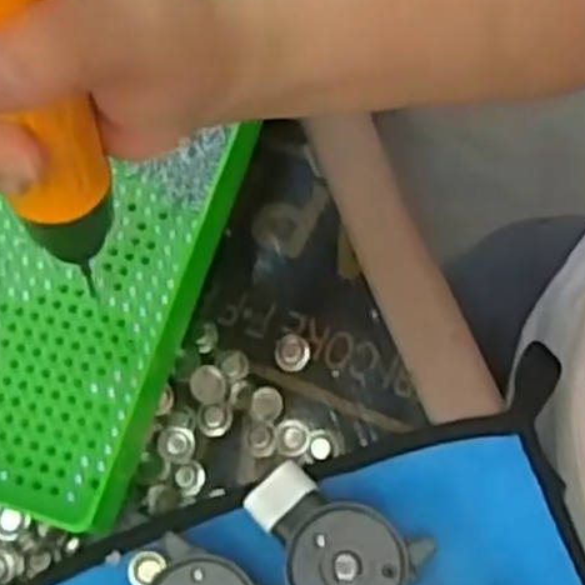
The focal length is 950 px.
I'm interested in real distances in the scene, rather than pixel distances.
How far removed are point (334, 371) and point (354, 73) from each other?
13.3 centimetres

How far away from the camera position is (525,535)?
350 millimetres

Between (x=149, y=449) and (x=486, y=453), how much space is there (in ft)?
0.43

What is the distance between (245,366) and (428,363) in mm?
75

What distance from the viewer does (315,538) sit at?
0.34 metres

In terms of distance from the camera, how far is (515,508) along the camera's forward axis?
1.159 ft

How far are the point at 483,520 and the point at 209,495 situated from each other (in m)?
0.11

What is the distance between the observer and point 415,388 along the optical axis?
15.03 inches

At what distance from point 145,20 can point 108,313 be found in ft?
0.57

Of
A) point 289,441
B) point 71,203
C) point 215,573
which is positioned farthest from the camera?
point 289,441

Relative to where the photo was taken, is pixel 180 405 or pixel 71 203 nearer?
pixel 71 203

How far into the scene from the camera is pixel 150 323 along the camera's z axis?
0.38 m

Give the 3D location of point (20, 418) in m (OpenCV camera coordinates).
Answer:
(-0.106, 0.049, 0.374)

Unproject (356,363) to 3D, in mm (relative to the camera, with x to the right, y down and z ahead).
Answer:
(26, 29, 389)

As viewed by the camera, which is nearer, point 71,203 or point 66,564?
point 71,203

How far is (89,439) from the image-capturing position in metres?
0.37

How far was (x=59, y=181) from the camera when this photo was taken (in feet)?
0.92

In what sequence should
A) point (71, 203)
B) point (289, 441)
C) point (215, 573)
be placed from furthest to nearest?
1. point (289, 441)
2. point (215, 573)
3. point (71, 203)

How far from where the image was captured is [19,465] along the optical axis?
1.205 ft

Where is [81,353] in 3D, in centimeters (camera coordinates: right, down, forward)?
(-8.4, 2.4, 38.2)

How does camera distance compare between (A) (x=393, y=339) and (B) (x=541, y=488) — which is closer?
(B) (x=541, y=488)

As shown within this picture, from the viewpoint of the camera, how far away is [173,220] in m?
0.40
